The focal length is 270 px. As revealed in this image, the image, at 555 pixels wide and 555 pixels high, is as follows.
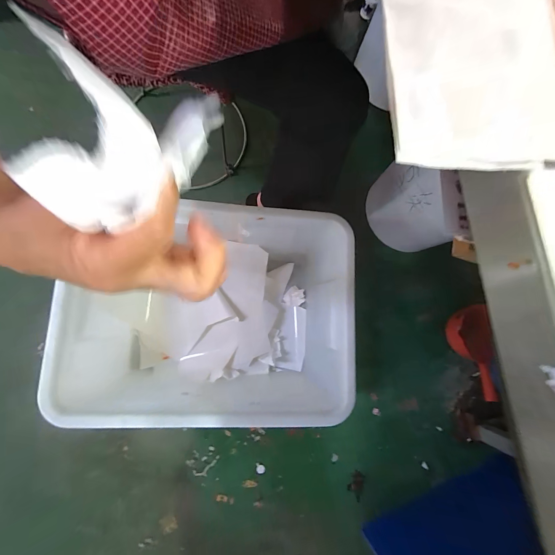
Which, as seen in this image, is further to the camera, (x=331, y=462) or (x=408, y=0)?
(x=331, y=462)

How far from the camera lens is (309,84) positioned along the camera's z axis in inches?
17.68

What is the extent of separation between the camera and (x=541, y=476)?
0.572 ft

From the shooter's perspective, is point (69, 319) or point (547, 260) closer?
point (547, 260)

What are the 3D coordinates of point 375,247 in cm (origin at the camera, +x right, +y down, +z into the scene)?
(33.4, -10.3, 93.5)

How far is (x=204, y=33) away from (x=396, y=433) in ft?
3.31

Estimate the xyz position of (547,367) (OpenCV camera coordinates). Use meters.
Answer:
(0.163, 0.055, 0.166)

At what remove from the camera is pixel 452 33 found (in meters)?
0.16

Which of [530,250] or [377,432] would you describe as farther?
[377,432]

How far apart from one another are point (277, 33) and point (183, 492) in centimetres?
99.0

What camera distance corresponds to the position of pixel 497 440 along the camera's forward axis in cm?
75.3

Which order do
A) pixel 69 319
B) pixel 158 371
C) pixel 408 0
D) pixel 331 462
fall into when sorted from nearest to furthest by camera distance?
1. pixel 408 0
2. pixel 69 319
3. pixel 158 371
4. pixel 331 462

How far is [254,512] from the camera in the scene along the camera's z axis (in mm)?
751

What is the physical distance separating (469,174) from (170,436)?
0.85 meters

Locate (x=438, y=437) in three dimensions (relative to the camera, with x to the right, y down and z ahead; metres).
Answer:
(0.491, 0.486, 0.834)

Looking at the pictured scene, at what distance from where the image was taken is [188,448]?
743 mm

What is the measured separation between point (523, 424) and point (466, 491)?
85.0cm

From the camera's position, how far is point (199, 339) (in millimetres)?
732

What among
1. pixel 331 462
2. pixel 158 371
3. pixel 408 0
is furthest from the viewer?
pixel 331 462

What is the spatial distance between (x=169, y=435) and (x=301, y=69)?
0.88 m

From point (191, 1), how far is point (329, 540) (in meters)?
1.10

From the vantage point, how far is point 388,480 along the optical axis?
80.8 cm

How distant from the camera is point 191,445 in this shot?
0.74 m
